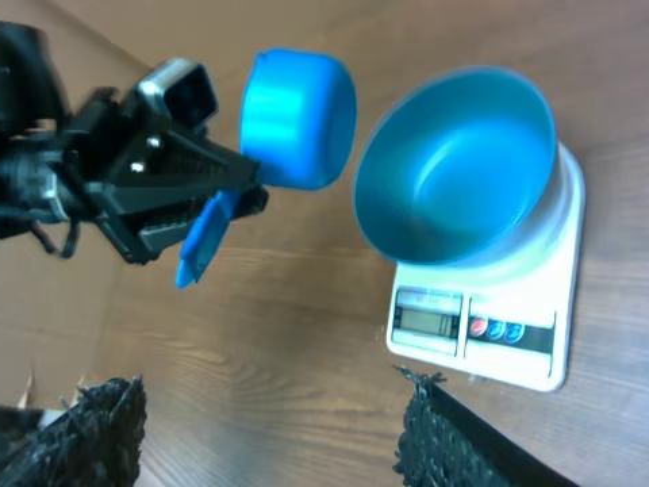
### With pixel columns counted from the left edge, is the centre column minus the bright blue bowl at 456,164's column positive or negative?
negative

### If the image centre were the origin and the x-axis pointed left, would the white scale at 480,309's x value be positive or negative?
negative

